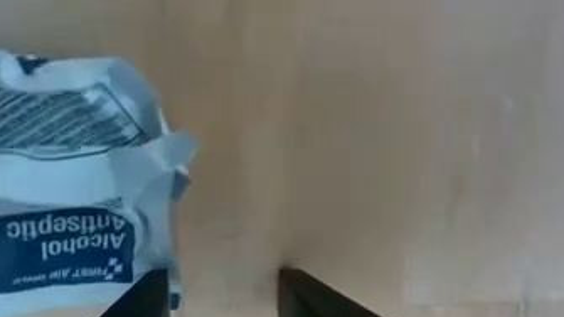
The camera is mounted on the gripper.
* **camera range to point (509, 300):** 116 mm
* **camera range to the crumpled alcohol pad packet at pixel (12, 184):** 81 mm
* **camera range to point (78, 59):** 82 mm
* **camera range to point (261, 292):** 107 mm
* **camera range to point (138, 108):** 84 mm
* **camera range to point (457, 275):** 112 mm
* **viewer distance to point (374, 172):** 102 mm
